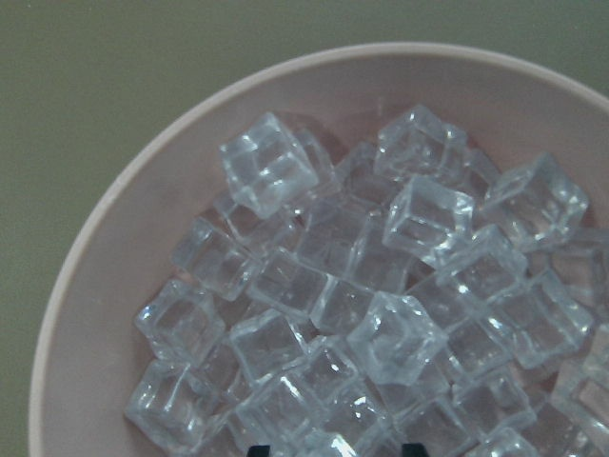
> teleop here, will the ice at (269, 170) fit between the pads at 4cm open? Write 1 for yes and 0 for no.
1
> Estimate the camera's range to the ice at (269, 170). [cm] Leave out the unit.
14.7
